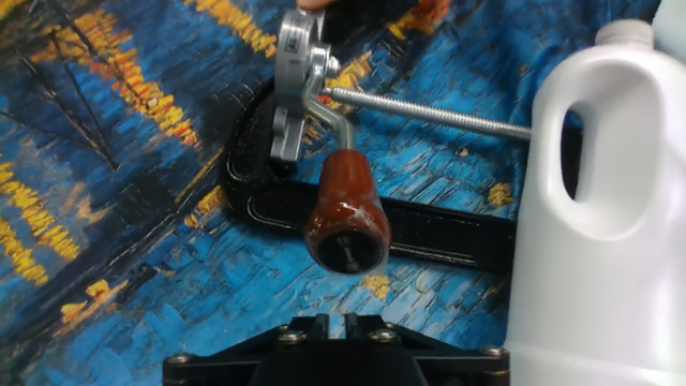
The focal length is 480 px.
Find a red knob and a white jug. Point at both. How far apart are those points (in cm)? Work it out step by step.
Red knob: pixel (348, 226), depth ≈ 21.3 cm
White jug: pixel (596, 327), depth ≈ 29.7 cm
Difference in the image plane ≈ 16.6 cm
Depth difference = 29.7 - 21.3 = 8.4 cm
Straight-line distance = sqrt(difference in the image plane^2 + depth difference^2) = sqrt(16.6^2 + 8.4^2) = 18.6 cm
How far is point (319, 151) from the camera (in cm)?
42.1
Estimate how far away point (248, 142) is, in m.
0.408
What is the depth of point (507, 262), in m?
0.391
